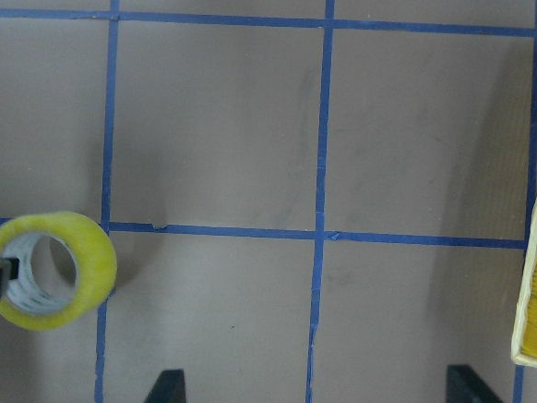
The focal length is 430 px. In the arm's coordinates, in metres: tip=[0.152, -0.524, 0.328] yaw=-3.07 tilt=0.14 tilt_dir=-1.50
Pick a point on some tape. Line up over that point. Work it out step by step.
Tape: at (28, 307)
Going straight down, the gripper lands at: (295, 284)
Offset right in the picture ≈ -0.261 m
Offset up in the picture ≈ -0.008 m
Picture right, in the arm's axes = (cos(yaw), sin(yaw)) = (cos(-3.07), sin(-3.07)) = (-0.997, -0.072)
Picture up, in the arm's axes = (-sin(yaw), cos(yaw)) = (0.072, -0.997)
Move = offset right × picture right + offset up × picture up = -0.261 × (-0.997, -0.072) + (-0.008) × (0.072, -0.997) = (0.260, 0.027) m
New position = tip + move = (0.152, -0.524) + (0.260, 0.027) = (0.412, -0.497) m
Length of the move = √(0.260² + 0.027²) = 0.261 m
Already lined up (within 0.02 m)? 0.261 ≥ 0.02, so no
